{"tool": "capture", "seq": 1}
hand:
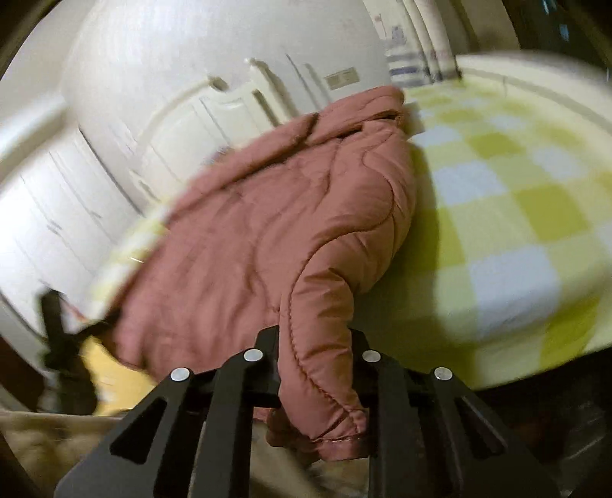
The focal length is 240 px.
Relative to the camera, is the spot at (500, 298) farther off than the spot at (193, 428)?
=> yes
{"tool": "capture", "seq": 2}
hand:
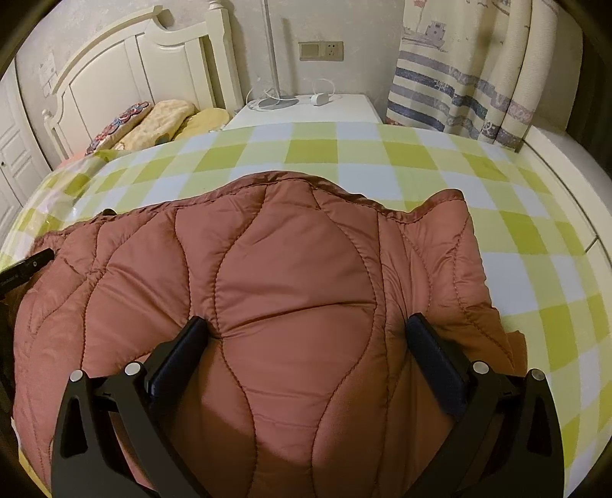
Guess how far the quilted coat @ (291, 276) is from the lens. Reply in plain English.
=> In this image, the depth of the quilted coat @ (291, 276) is roughly 10.2 cm.
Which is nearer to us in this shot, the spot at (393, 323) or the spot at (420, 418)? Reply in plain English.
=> Between the spot at (393, 323) and the spot at (420, 418), the one that comes first in depth is the spot at (420, 418).
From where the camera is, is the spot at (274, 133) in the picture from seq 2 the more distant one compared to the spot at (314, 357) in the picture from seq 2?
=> yes
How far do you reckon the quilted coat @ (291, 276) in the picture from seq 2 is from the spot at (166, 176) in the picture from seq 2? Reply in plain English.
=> In the real scene, the quilted coat @ (291, 276) in the picture from seq 2 and the spot at (166, 176) in the picture from seq 2 are separated by 24.9 cm, point to point.
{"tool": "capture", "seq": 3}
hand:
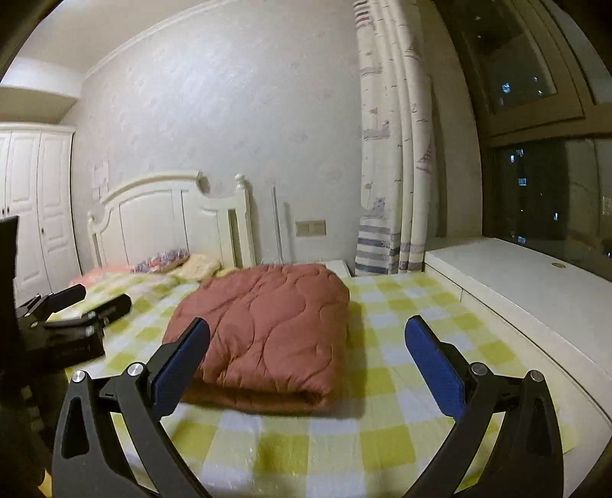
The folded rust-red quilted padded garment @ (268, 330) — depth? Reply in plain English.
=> In camera coordinates, the folded rust-red quilted padded garment @ (268, 330) has a depth of 29.2 cm.
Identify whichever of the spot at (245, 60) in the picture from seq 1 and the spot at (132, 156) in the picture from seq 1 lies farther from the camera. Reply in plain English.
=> Ranking the spot at (245, 60) in the picture from seq 1 and the spot at (132, 156) in the picture from seq 1 by depth, the farther comes out as the spot at (132, 156) in the picture from seq 1.
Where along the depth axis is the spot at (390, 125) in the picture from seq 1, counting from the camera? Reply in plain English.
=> The spot at (390, 125) in the picture from seq 1 lies at roughly 24.5 cm from the camera.
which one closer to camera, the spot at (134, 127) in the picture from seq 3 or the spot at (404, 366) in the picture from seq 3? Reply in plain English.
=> From the camera's viewpoint, the closer of the spot at (134, 127) in the picture from seq 3 and the spot at (404, 366) in the picture from seq 3 is the spot at (404, 366) in the picture from seq 3.
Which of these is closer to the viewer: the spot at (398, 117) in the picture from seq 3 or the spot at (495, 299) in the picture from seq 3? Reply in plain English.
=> Of the two, the spot at (398, 117) in the picture from seq 3 and the spot at (495, 299) in the picture from seq 3, the one nearest the camera is the spot at (495, 299) in the picture from seq 3.
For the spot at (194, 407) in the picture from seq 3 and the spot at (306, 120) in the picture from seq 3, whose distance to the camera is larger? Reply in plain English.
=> Seen from the camera, of the spot at (194, 407) in the picture from seq 3 and the spot at (306, 120) in the picture from seq 3 the further one is the spot at (306, 120) in the picture from seq 3.
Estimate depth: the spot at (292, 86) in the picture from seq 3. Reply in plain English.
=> The spot at (292, 86) in the picture from seq 3 lies at roughly 121.5 cm from the camera.
